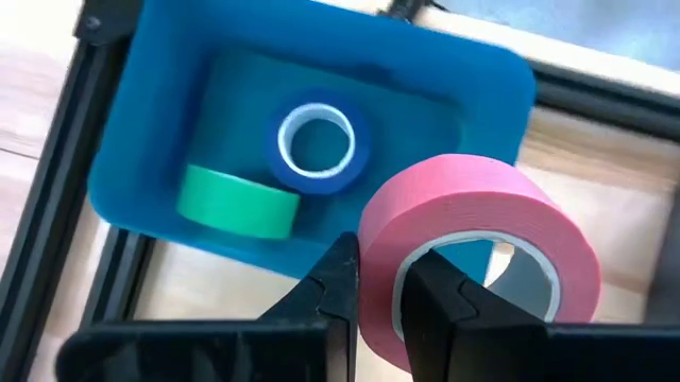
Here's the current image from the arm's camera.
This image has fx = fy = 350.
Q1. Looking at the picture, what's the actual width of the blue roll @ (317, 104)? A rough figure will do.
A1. 6 cm

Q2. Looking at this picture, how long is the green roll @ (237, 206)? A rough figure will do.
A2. 6 cm

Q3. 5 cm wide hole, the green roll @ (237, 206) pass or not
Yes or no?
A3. yes

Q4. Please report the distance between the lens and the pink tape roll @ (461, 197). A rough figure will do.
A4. 8 cm

